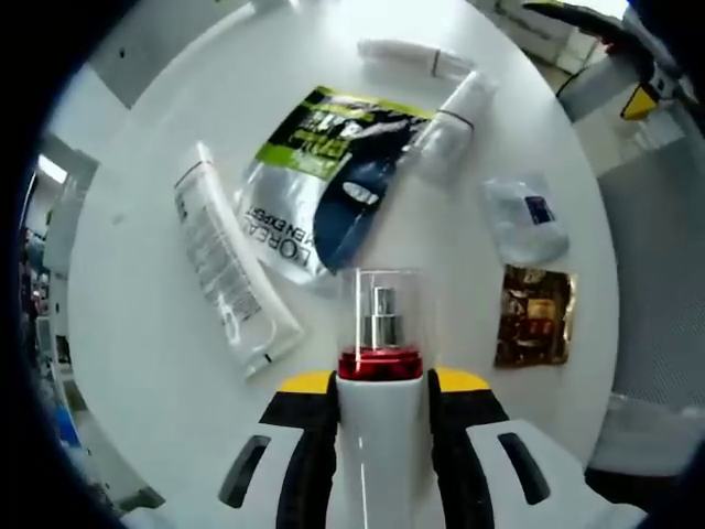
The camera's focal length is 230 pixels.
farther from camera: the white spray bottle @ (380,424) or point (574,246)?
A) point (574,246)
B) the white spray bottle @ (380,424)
A

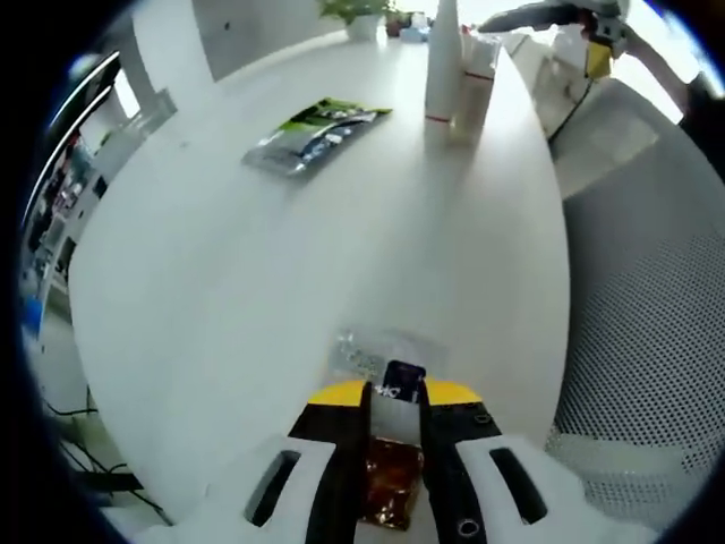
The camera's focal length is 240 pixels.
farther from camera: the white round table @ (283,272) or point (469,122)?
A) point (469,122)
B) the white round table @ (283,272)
A

